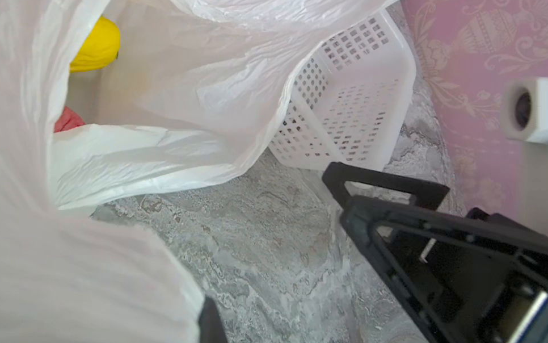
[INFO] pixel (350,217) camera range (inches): 8
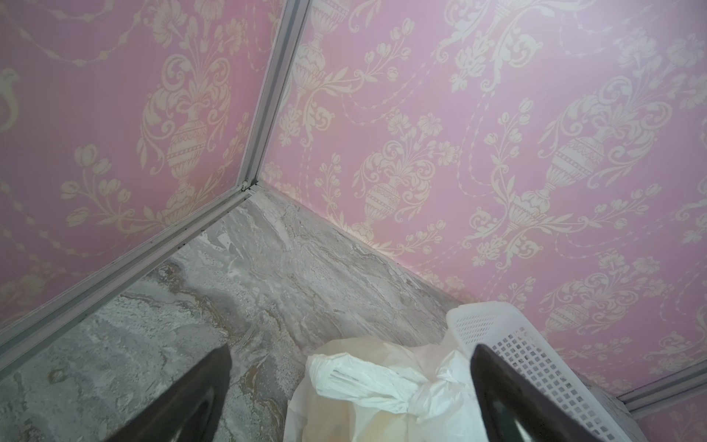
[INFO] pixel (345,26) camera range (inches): 19
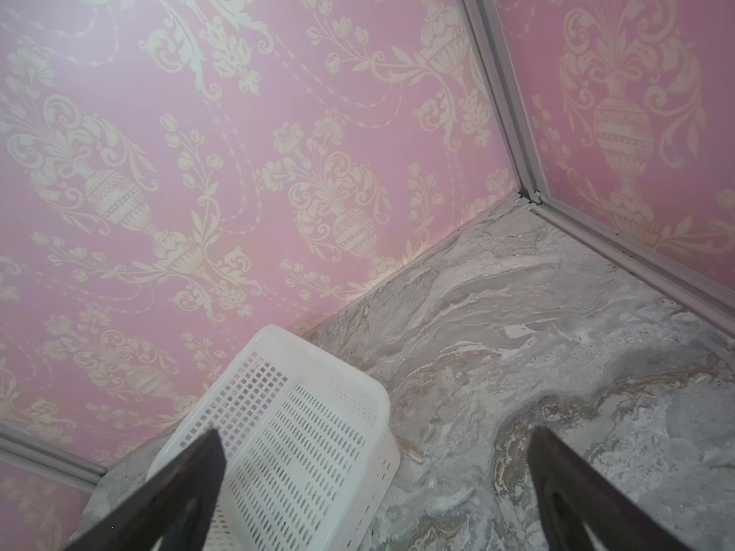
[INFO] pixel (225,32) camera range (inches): 17
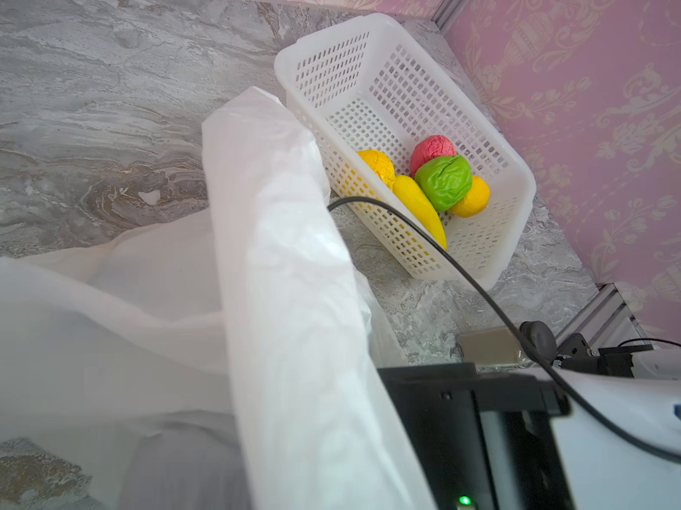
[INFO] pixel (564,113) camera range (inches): 25
